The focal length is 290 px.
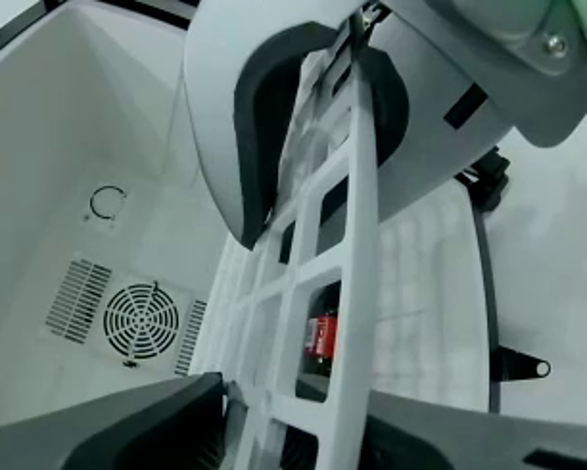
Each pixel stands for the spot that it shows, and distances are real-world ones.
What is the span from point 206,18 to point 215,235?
0.300 metres

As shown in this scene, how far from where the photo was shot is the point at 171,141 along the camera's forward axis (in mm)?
281

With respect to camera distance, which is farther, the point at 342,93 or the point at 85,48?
the point at 85,48

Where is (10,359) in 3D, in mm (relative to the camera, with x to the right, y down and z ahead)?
(-280, 127, 196)

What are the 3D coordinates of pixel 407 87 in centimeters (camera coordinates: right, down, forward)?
(3.3, -4.1, 7.5)

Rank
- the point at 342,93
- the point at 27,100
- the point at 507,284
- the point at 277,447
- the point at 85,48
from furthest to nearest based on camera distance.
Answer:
the point at 507,284
the point at 85,48
the point at 27,100
the point at 342,93
the point at 277,447

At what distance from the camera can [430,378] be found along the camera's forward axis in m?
0.234

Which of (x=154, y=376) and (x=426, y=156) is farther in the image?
(x=154, y=376)

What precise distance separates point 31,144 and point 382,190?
0.266 meters

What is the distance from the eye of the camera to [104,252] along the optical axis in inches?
11.26

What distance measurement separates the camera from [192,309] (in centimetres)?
30.7

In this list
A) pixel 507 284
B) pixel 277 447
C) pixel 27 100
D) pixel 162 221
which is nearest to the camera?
pixel 277 447

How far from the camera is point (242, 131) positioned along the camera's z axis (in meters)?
0.093

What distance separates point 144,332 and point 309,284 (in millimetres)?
255

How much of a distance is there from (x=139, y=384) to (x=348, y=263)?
0.953 ft

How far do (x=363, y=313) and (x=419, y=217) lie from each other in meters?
0.295

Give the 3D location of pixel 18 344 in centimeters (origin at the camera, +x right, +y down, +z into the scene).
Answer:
(-27.6, 11.3, 20.6)

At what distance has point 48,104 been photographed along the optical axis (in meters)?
0.180

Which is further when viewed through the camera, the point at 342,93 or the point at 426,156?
the point at 342,93

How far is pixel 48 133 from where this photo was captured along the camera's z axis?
0.198m

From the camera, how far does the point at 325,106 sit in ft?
0.390

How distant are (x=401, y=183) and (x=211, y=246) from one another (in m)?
0.288

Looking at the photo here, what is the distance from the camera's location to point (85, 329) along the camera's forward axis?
0.247m
